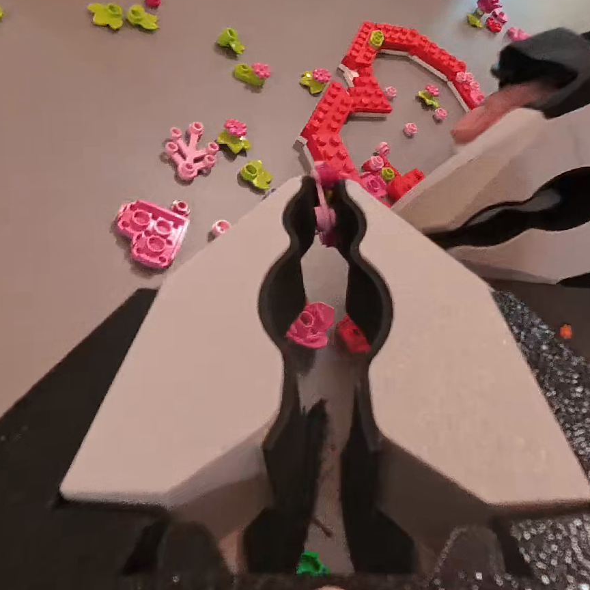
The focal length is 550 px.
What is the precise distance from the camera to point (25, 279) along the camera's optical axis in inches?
6.84

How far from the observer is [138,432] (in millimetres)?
75

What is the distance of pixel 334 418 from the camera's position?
0.20 metres

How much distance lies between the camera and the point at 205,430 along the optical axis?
7.4cm

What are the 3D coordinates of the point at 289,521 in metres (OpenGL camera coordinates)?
(-0.001, -0.067, -0.175)

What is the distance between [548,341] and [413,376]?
0.077 feet

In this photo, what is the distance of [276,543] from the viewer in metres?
0.17

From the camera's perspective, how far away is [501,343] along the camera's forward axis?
0.278 ft

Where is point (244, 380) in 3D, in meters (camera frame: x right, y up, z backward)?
(-0.007, -0.012, -0.081)

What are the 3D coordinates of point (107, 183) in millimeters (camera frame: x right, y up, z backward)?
(-68, 42, -203)

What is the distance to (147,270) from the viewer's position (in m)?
0.19

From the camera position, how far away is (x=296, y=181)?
0.13 meters

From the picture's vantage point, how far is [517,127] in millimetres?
158
